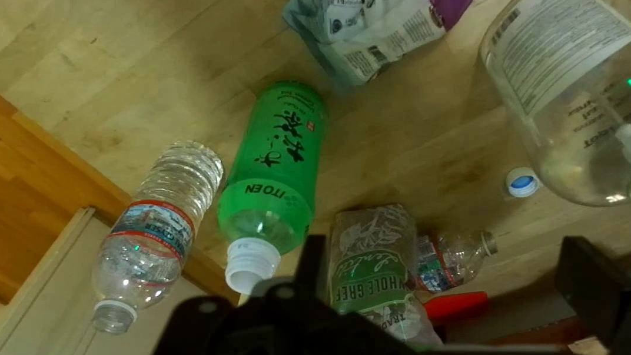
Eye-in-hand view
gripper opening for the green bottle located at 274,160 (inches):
2.4
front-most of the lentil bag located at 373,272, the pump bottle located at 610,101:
pump bottle
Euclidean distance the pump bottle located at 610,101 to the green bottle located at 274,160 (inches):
7.8
